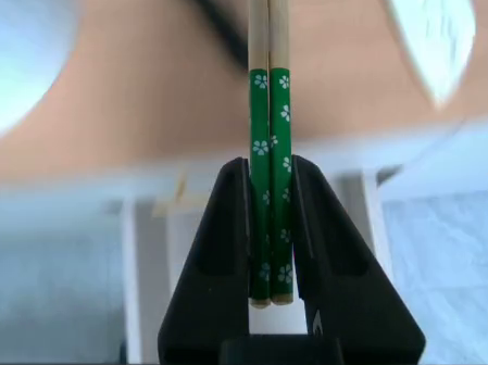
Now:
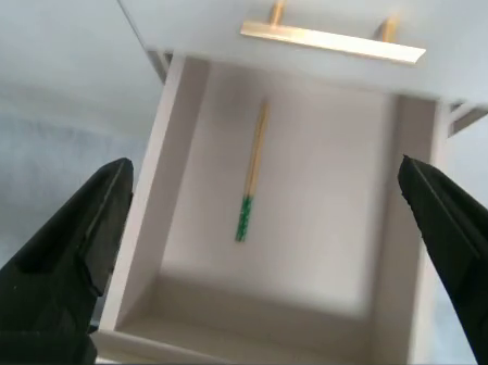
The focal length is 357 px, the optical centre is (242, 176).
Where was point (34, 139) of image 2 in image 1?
[42, 254]
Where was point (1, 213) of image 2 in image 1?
[35, 330]
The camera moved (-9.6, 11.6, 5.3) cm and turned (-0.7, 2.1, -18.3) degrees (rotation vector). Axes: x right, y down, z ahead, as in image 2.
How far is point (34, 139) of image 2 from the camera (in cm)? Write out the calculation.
Same point in image 1: (42, 254)
Lens distortion: small
Corrected for the turn = (42, 254) rotated by (0.7, -2.1, 18.3) degrees = (11, 181)
Parallax in y = 181 - 139 = 42 px
Pixels from centre = 181 - 176 = 5 px
Depth = (focal length · move down - pixels from centre · move ahead) / parallax = (357 · 11.6 - 5 · 5.3) / 42 = (4141.2 - 26.5) / 42 = 4114.7 / 42 = 98.0 cm
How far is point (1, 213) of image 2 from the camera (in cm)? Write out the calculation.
Same point in image 1: (35, 330)
Lens distortion: small
Corrected for the turn = (35, 330) rotated by (0.7, -2.1, 18.3) degrees = (-20, 252)
Parallax in y = 252 - 213 = 39 px
Pixels from centre = 252 - 176 = 76 px
Depth = (focal length · move down - pixels from centre · move ahead) / parallax = (357 · 11.6 - 76 · 5.3) / 39 = (4141.2 - 402.8) / 39 = 3738.4 / 39 = 95.9 cm
